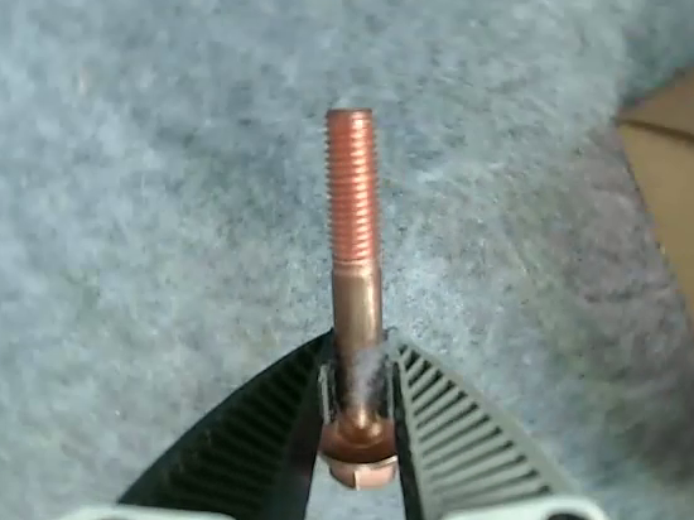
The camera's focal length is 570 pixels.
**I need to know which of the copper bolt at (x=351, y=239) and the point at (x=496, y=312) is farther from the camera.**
The point at (x=496, y=312) sits farther back.

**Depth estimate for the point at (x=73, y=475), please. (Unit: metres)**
Somewhere near 0.153 meters.

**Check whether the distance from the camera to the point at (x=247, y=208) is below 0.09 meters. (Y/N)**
N.

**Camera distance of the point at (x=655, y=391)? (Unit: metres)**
The depth is 0.173 meters.

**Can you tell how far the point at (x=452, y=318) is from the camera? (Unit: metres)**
It's 0.154 meters away.

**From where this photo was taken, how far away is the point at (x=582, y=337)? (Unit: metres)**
The depth is 0.162 meters.

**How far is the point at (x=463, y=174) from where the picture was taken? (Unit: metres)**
Maybe 0.141 meters.

